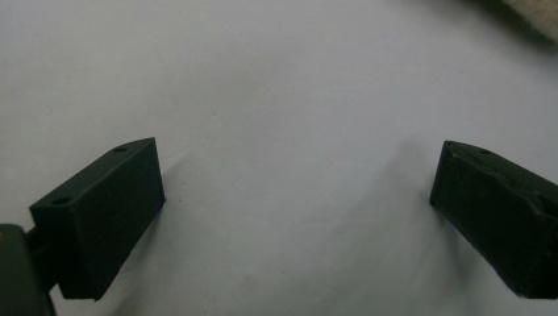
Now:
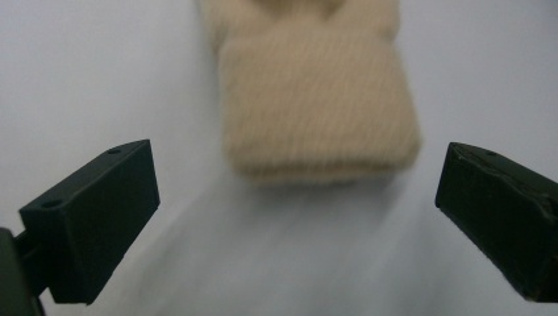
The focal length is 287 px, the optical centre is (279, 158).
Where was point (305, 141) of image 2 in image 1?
moved
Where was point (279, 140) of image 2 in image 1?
moved
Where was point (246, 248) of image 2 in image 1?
[296, 165]
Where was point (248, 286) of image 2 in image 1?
[298, 203]
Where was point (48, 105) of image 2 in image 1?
[84, 18]
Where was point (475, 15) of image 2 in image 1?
out of view
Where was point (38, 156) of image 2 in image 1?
[73, 64]
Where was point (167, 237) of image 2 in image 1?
[208, 149]
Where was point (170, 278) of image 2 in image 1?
[211, 190]
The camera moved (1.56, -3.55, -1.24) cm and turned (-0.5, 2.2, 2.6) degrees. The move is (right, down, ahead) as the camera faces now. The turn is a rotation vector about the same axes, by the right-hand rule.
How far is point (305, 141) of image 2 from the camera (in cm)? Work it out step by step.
Same point in image 1: it moved, so can't triangulate
Depth by eye ≈ 9.6 cm
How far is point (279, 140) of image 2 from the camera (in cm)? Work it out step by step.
Same point in image 1: it moved, so can't triangulate
Depth by eye ≈ 9.7 cm
